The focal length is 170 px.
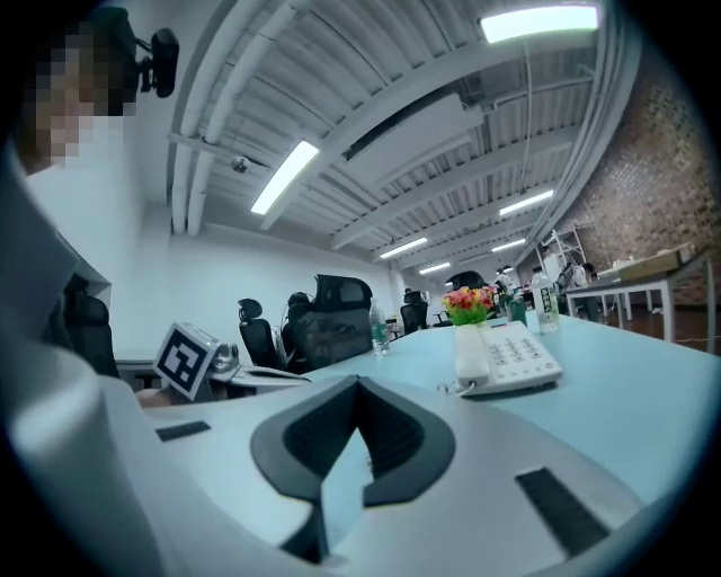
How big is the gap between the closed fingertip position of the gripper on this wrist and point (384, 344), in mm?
562

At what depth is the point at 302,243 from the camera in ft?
10.72

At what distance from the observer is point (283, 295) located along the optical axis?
2.80m

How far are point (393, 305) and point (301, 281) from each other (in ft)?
9.36

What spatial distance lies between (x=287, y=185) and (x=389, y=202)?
6.286 feet

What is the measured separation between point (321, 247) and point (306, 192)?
1328 millimetres

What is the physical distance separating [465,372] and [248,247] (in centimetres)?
318.4

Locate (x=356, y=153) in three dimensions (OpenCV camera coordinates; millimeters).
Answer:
(-53, -1521, 1647)

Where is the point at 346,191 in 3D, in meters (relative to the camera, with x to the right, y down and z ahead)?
(-0.239, -1.554, 2.524)

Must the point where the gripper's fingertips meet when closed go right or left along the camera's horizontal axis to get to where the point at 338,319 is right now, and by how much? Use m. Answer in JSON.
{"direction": "left", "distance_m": 0.092}

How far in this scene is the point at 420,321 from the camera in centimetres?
258.1

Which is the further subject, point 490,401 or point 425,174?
point 425,174

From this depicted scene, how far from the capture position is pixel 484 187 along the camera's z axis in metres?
2.69

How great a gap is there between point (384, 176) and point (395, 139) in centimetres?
56.1

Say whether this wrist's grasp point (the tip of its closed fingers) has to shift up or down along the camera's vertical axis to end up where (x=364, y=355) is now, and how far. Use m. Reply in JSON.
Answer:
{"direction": "down", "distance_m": 0.232}

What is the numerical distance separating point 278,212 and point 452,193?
3.17m

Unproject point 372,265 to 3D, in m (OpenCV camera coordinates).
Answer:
(0.311, -0.615, 4.728)

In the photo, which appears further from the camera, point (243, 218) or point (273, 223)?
point (273, 223)

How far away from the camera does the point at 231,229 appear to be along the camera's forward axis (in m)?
2.32

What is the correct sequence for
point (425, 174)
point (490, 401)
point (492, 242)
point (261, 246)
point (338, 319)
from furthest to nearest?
1. point (492, 242)
2. point (261, 246)
3. point (425, 174)
4. point (338, 319)
5. point (490, 401)

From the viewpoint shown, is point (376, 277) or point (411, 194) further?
point (376, 277)

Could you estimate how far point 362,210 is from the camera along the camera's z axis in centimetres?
310.5

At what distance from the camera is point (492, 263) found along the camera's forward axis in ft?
13.63

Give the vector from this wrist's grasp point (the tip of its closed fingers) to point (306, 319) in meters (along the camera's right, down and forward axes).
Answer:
(-0.204, 0.072, 0.532)

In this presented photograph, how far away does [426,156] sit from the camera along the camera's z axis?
1.72 metres

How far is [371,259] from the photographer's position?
186.72 inches

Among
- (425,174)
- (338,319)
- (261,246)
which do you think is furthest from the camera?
(261,246)
